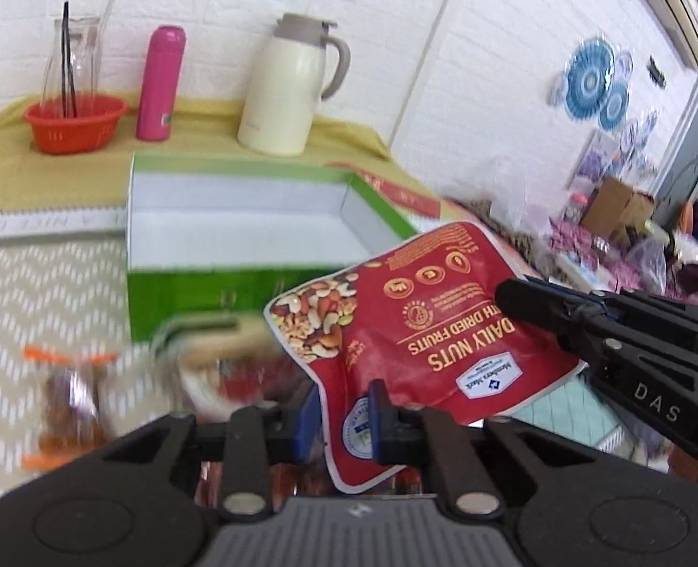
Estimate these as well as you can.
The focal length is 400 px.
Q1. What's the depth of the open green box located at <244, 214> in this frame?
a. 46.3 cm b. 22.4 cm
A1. a.

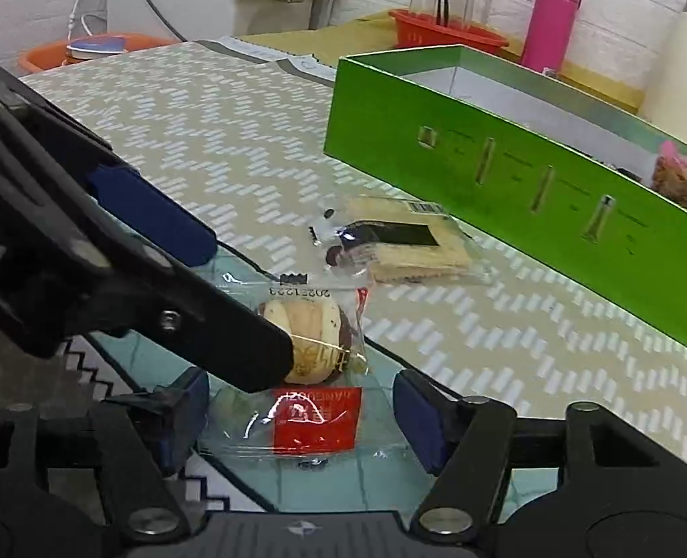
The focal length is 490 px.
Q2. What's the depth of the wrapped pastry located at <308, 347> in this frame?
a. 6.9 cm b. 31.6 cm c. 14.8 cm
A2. c.

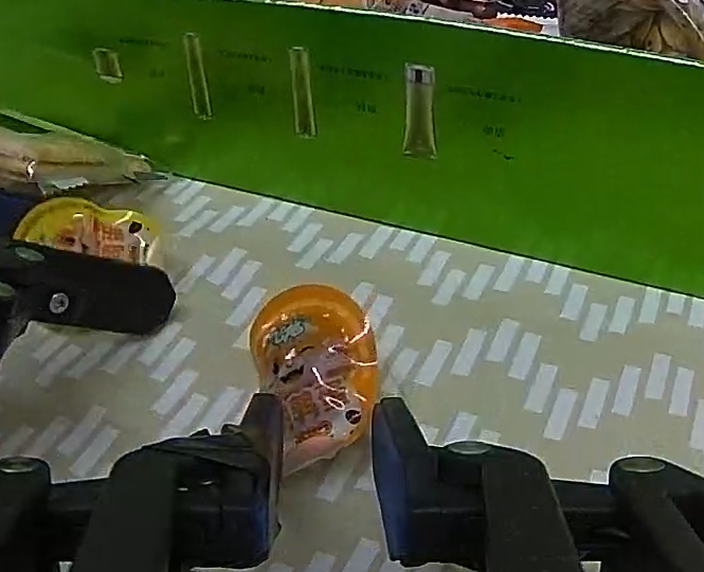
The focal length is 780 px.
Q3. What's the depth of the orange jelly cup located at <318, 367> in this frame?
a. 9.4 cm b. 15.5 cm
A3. b.

